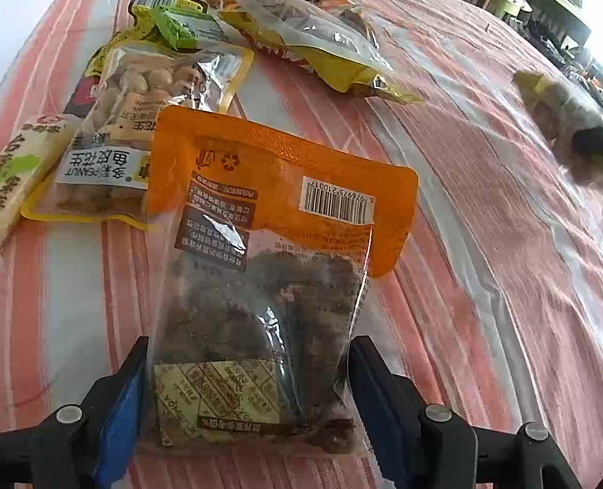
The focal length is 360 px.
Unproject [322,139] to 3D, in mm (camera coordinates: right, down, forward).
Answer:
(14, -63, 209)

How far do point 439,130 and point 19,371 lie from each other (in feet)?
0.971

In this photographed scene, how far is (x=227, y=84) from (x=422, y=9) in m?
0.447

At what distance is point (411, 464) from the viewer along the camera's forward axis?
66mm

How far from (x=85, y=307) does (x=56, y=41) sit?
0.264m

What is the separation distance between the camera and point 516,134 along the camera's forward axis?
290 mm

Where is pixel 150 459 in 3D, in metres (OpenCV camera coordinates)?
(-0.051, 0.076, 0.102)

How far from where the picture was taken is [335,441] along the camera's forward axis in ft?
0.351

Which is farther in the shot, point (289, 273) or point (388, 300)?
point (388, 300)

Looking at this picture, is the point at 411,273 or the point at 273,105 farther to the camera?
the point at 273,105

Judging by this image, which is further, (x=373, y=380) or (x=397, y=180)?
(x=397, y=180)

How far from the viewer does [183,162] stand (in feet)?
0.345

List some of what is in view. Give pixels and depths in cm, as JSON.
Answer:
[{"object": "small green packet", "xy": [178, 21], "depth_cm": 21.3}, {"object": "yellow-edged pouch", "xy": [306, 32], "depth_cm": 20.9}, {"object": "green-and-white bar", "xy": [9, 189], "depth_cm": 12.5}, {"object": "peanut pouch", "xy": [143, 125], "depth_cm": 15.0}]

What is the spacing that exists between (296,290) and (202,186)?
43mm

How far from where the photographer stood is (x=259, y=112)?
0.210 m

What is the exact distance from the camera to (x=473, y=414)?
0.453 ft

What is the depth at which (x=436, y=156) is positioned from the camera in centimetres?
23.1

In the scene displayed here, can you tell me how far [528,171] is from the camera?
0.260 metres
